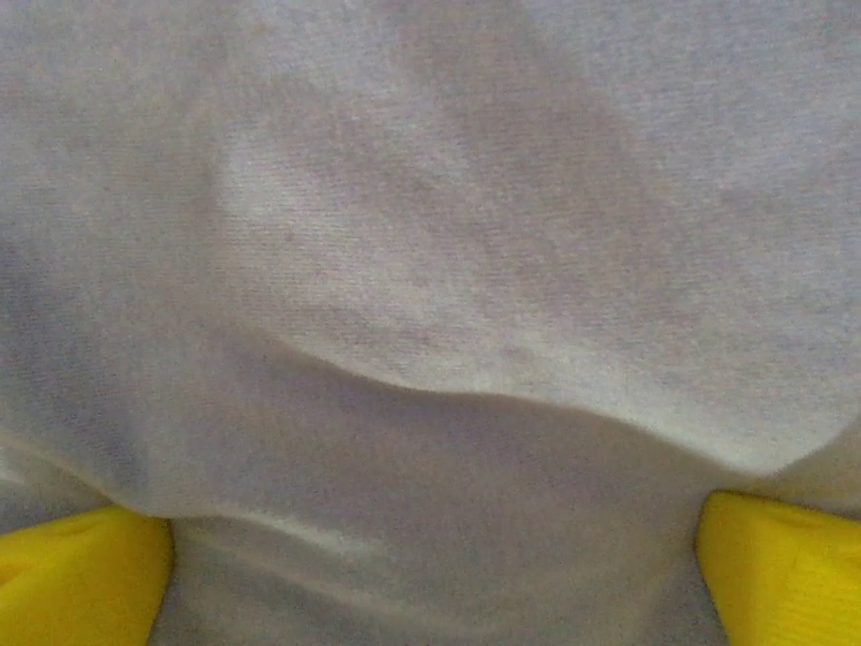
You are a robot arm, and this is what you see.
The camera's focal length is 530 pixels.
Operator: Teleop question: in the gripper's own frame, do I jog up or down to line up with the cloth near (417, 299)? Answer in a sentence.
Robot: To aim directly at the cloth near (417, 299), the end effector must shift, in its own frame, up.
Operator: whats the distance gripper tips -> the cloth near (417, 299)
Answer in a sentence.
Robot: Right now, the cloth near (417, 299) is 4.0 cm from the gripper tips.
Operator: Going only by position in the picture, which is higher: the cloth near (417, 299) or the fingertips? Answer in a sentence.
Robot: In the picture, the cloth near (417, 299) appears higher than the fingertips.
